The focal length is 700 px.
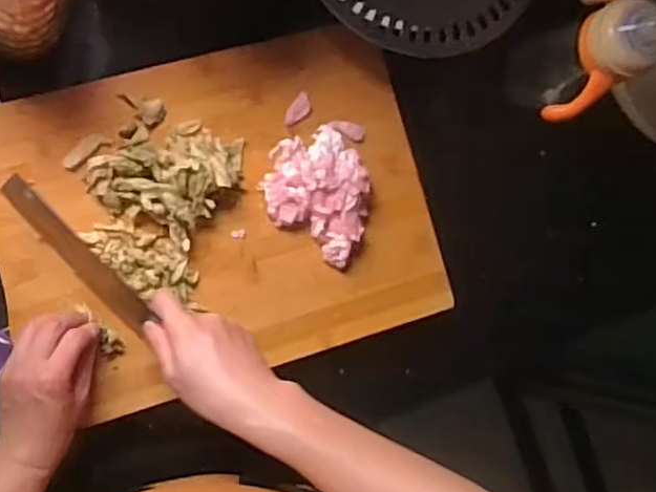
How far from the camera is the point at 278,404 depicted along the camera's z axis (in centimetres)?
48.6

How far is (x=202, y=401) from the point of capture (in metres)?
0.49

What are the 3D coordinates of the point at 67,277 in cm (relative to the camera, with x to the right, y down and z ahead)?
(-22.2, 2.7, 56.8)

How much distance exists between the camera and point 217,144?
0.61 meters

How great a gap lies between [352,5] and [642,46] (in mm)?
236

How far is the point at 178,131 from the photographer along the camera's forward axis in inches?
23.77

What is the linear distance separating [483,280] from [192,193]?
0.40 meters

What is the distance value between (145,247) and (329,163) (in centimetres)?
17.8

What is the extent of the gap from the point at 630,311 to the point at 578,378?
7.77 inches

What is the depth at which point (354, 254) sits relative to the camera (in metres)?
0.66

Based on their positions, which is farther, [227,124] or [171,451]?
[171,451]

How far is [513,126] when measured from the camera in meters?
0.78

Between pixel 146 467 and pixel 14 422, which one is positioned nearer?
pixel 14 422

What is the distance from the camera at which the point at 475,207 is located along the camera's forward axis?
2.781 feet

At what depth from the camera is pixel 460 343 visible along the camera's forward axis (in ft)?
2.90

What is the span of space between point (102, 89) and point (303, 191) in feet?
0.66

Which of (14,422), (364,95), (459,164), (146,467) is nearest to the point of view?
(14,422)

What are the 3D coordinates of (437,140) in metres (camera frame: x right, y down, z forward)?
(0.120, -0.125, 0.868)

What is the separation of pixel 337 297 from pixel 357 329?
0.03m

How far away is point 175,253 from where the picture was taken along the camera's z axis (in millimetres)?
595

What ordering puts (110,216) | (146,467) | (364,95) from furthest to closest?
(146,467), (364,95), (110,216)

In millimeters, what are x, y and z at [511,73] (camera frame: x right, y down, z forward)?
(178, -176, 770)

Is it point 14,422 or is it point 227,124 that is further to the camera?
point 227,124
